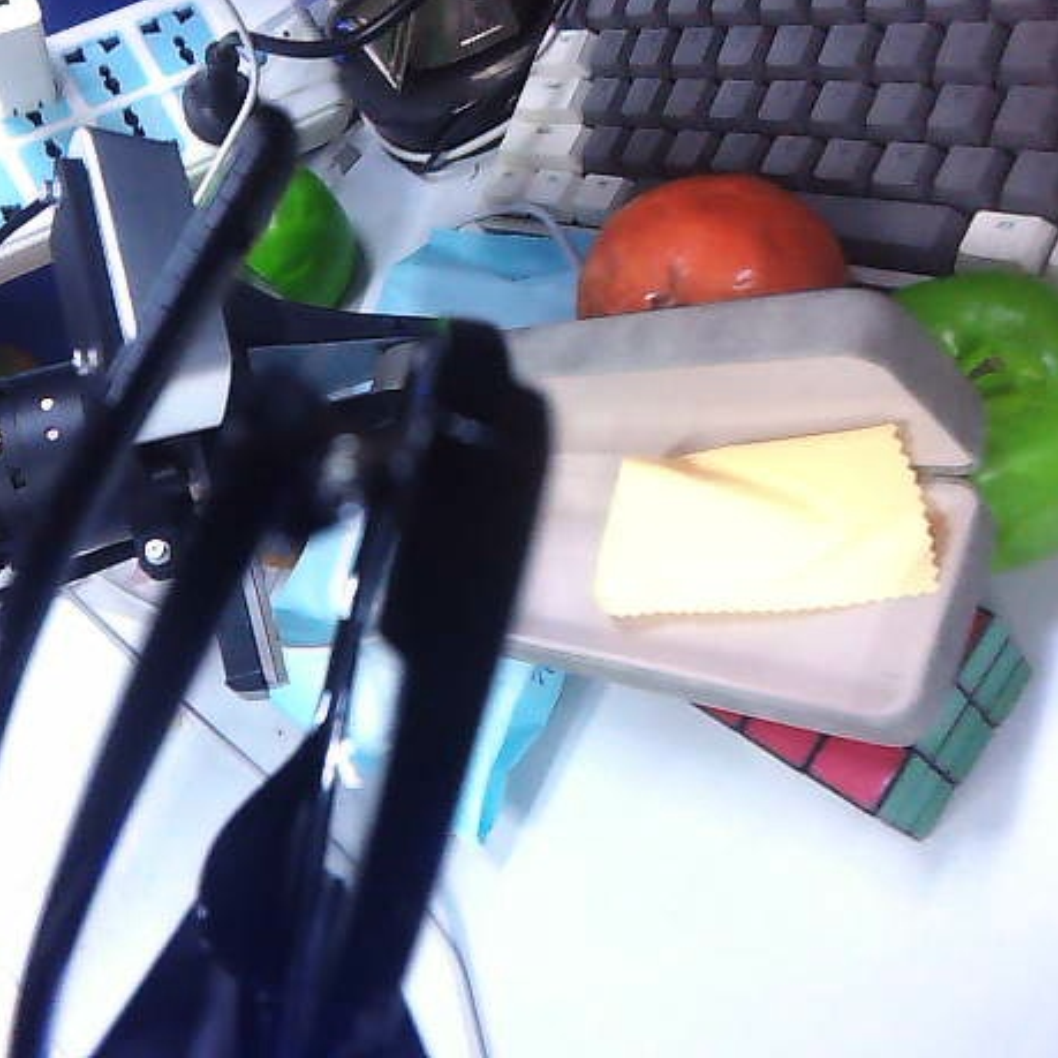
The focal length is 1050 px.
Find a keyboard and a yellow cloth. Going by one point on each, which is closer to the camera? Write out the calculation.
Keyboard: at (920, 91), depth ≈ 32.3 cm
Yellow cloth: at (812, 522), depth ≈ 25.5 cm
Depths: 25.5 < 32.3
Closer to the camera: yellow cloth
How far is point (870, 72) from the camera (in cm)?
33.9
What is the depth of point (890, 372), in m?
0.227
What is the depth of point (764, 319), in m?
0.240
